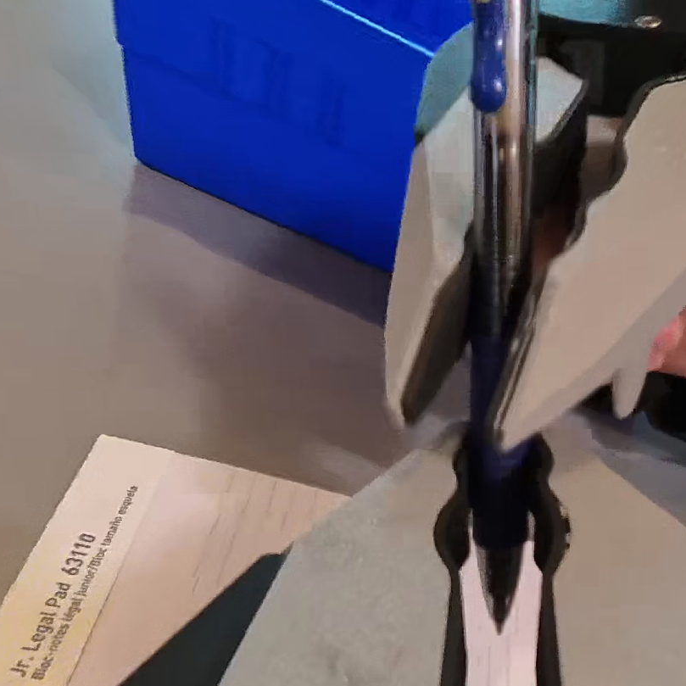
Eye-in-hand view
<question>whats closer to the camera the surface at (391, 1) or the surface at (76, 615)
Answer in a sentence.</question>
<answer>For the surface at (391, 1) versus the surface at (76, 615), closer to the camera is the surface at (76, 615).</answer>
<question>Distance of the white lined notepad at pixel (185, 520) from the lens, in inches? Answer in a sentence.</question>
<answer>Judging by eye, the white lined notepad at pixel (185, 520) is 8.6 in from the camera.</answer>
<question>what depth is the surface at (443, 493) at
Report lengths in inches. Answer in a sentence.</question>
<answer>Relative to the camera, the surface at (443, 493) sits at a depth of 4.1 in.</answer>
<question>Can you tell me which is farther away, the surface at (129, 59) or the surface at (251, 438)? Answer in a sentence.</question>
<answer>Between the surface at (129, 59) and the surface at (251, 438), the one lying at greater depth is the surface at (129, 59).</answer>
<question>Work out how far the white lined notepad at pixel (185, 520) is from the blue plastic bin at pixel (264, 71). Report lengths in inches. Answer in a sentence.</question>
<answer>Between the white lined notepad at pixel (185, 520) and the blue plastic bin at pixel (264, 71), the distance is 7.6 in.</answer>
<question>Looking at this photo, what's the depth of the blue plastic bin at pixel (264, 71), in inches? Answer in a sentence.</question>
<answer>The blue plastic bin at pixel (264, 71) sits 12.7 in from the camera.</answer>
<question>Work out how far the surface at (628, 644) is from the camera's viewpoint. Report lengths in inches. Answer in a sentence.</question>
<answer>The surface at (628, 644) sits 2.8 in from the camera.</answer>
<question>How far does the surface at (167, 13) lie from the point of view of this shot, in inches? Answer in a sentence.</question>
<answer>The depth of the surface at (167, 13) is 12.7 in.</answer>
